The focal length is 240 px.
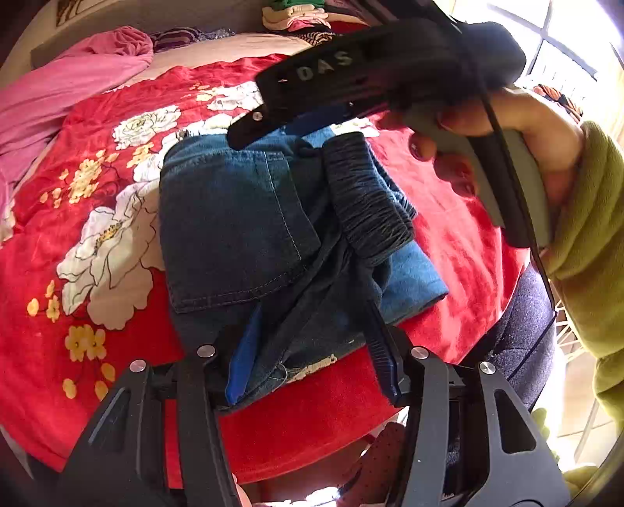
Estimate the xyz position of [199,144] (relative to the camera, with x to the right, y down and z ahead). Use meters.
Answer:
(-0.084, -0.079, 0.154)

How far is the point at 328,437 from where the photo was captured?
120mm

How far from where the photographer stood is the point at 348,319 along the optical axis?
5.08 inches

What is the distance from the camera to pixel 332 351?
12.9cm

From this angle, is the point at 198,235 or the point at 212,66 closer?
the point at 198,235

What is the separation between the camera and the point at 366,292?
13.1 centimetres

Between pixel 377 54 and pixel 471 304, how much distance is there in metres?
0.21

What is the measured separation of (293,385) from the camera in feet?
0.43

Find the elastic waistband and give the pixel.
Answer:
(367, 195)

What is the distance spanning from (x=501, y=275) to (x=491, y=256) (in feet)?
0.08

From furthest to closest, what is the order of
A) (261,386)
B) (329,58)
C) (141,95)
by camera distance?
(141,95), (261,386), (329,58)

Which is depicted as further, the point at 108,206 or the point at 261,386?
the point at 108,206

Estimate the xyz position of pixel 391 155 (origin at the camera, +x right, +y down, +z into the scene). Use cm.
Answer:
(9.7, -11.3, 26.4)

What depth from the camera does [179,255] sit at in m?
0.13

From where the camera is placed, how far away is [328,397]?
0.432 feet

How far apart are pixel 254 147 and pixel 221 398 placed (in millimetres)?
157

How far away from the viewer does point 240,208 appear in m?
0.14

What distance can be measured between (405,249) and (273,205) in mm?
104

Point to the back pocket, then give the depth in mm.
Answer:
(234, 226), 133 mm
